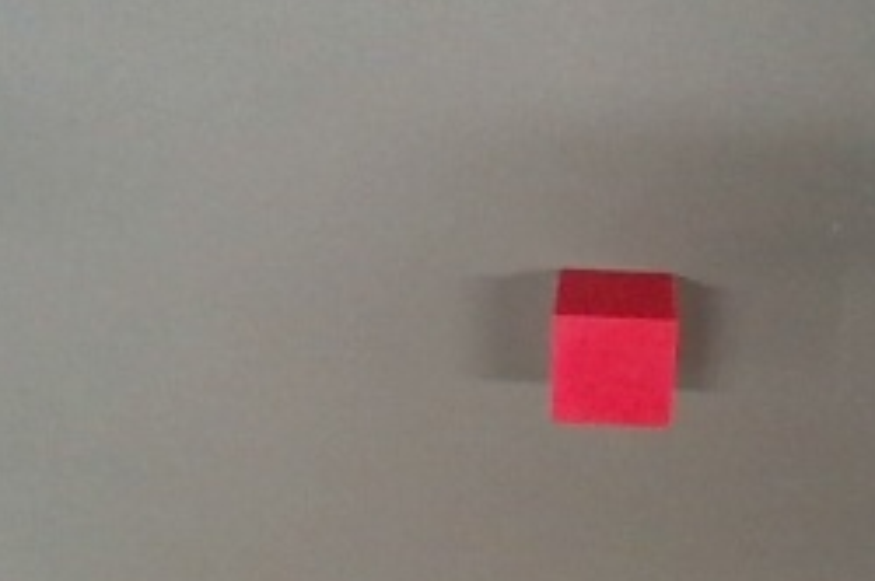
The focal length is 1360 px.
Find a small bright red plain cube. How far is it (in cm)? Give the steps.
Position in the image: (614, 320)
Edges: (616, 271), (616, 425)
Span in pixels = 425 - 271 = 154 px
True span ≈ 4.5 cm
Distance = focal length * true span / span in pixels = 1360 * 4.5 / 154 = 39.7 cm
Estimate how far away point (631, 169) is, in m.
0.391
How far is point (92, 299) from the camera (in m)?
0.419
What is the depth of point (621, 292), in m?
0.393
